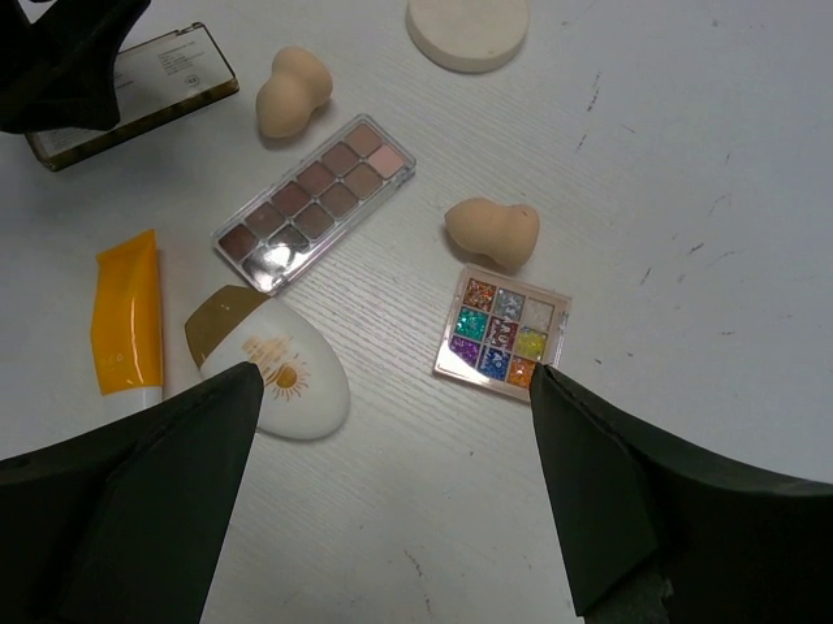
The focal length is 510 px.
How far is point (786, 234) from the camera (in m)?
0.35
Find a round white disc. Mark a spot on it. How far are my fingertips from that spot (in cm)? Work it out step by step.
Where the fingertips would meet: at (395, 376), depth ≈ 14.9 cm
Round white disc: at (466, 35), depth ≈ 35.4 cm
Ahead = object depth - fingertip depth = 35.4 - 14.9 = 20.5 cm
Right of the fingertips ≈ 4.1 cm
Down from the fingertips ≈ -21.6 cm
Straight-line distance = √(ahead² + right² + down²) = √(20.5² + 4.1² + (-21.6)²) = 30.1 cm
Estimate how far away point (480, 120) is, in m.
0.35
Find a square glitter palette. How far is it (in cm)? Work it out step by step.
Location: (504, 328)
Edges: (449, 317), (559, 352)
Apparent span = √((559 - 449)² + (352 - 317)²) = 115 px
Actual span ≈ 7.1 cm
Distance from the camera = focal length · actual span / apparent span = 510 · 7.1 / 115 = 31.5 cm
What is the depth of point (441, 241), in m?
0.33
